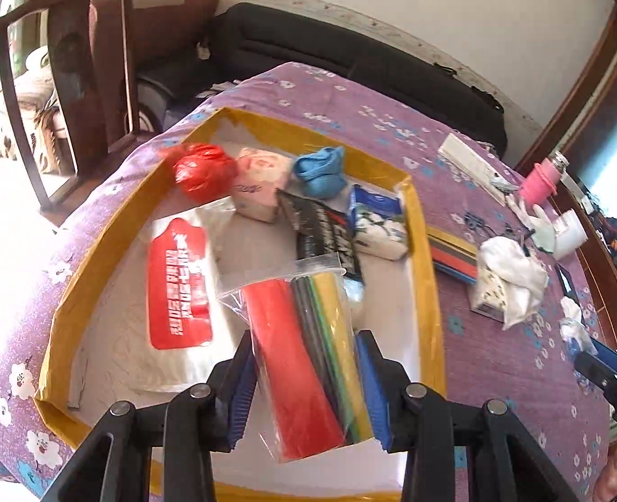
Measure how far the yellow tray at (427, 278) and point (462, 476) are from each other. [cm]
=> 17.8 centimetres
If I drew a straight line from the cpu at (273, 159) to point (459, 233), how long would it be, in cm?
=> No cpu visible
